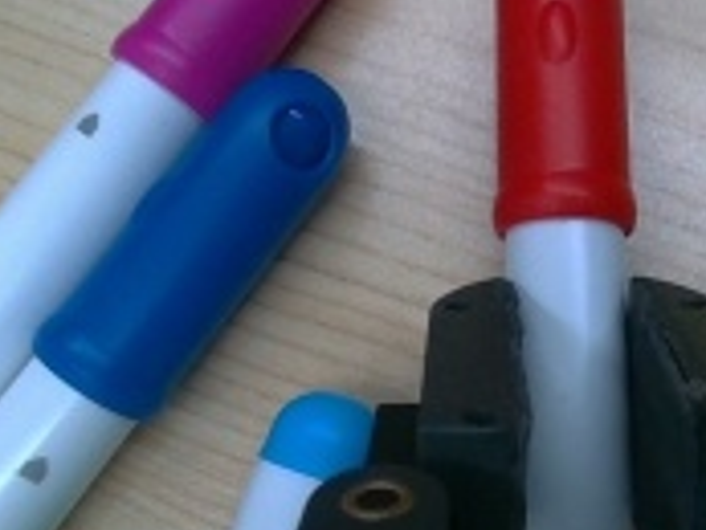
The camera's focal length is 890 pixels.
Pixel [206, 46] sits 117 millimetres from the camera.
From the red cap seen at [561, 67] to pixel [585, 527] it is 46 millimetres.
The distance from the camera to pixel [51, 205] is 117 millimetres.
